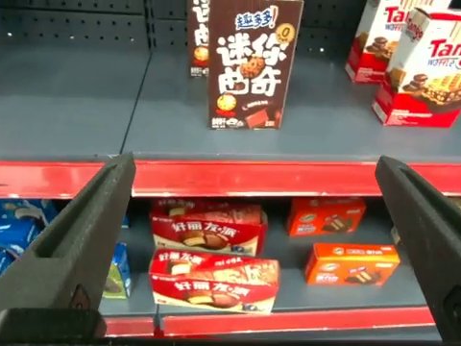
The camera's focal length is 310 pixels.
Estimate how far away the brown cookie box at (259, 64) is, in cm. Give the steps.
Physical size ≈ 9.2 cm
Edge pixels: (209, 63), (291, 65)
Size in pixels = √((291 − 209)² + (65 − 63)²) = 82 px
Depth = focal length × physical size ÷ size in pixels = 310 × 9.2 ÷ 82 = 34.8 cm
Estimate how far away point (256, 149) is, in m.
0.362
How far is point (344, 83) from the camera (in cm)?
50.2
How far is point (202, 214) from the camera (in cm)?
67.8
